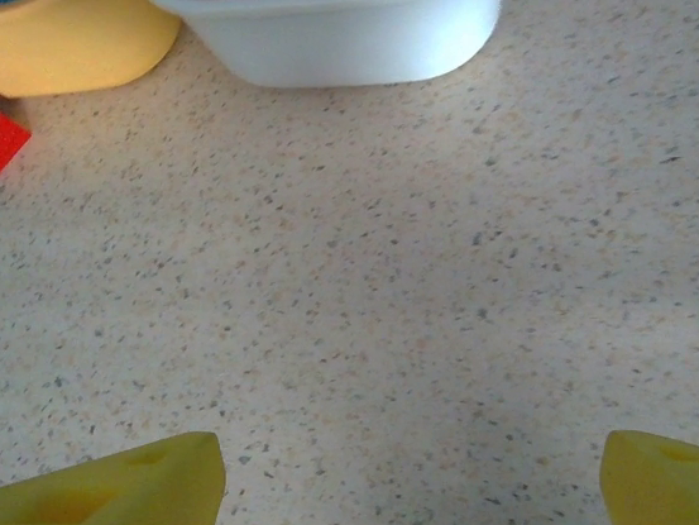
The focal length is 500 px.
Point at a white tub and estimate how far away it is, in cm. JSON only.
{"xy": [411, 30], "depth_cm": 19.2}
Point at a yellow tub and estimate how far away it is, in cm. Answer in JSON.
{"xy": [86, 33], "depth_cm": 21.7}
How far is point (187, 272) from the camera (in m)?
0.225
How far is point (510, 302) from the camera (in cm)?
19.7
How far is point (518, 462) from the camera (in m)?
0.178
